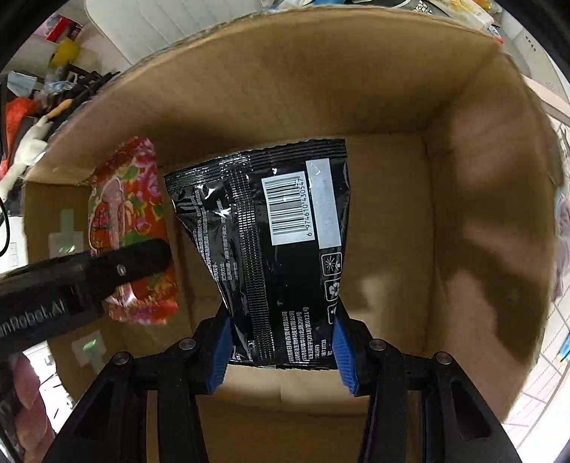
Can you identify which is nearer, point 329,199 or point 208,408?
point 329,199

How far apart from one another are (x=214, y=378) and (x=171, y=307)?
49 mm

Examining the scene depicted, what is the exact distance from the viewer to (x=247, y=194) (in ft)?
0.263

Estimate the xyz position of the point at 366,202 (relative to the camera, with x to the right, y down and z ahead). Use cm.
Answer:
(4.7, -1.7, 12.7)

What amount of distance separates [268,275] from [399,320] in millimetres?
100

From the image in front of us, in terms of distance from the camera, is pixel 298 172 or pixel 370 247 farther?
pixel 370 247

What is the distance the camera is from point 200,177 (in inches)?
3.25

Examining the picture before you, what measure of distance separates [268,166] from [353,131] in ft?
0.210

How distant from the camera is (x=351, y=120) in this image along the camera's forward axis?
100mm

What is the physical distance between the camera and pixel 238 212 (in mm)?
82

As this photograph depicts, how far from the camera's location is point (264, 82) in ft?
0.221

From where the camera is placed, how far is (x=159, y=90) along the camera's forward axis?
0.199 feet

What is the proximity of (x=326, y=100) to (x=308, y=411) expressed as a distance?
207 millimetres

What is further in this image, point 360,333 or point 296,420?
point 296,420

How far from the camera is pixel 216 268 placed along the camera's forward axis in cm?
8.7

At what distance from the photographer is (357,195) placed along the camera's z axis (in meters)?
0.127

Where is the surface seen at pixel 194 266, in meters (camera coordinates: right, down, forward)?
(-0.065, 0.025, 0.155)

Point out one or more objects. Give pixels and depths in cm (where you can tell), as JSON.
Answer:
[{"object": "red packet", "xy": [130, 211]}, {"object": "tiled floor", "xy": [542, 381]}, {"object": "black soft packet", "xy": [272, 241], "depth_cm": 8.2}, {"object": "box", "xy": [471, 211]}]
